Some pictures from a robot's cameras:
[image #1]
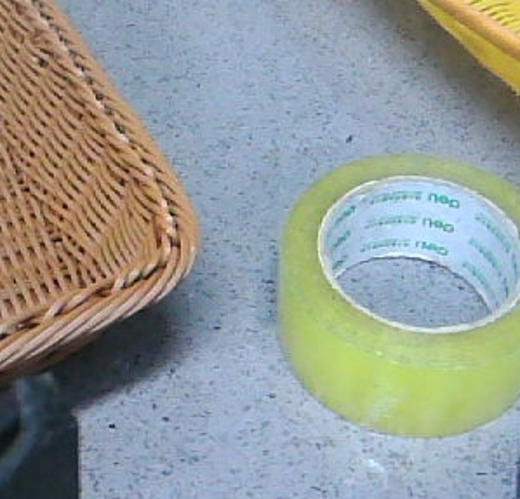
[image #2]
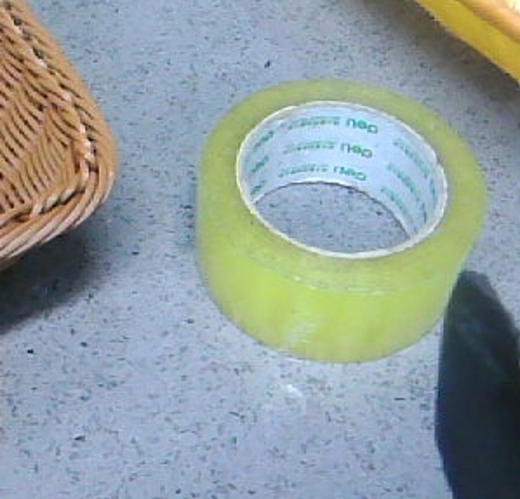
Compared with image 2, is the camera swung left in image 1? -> yes
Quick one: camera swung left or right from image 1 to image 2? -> right
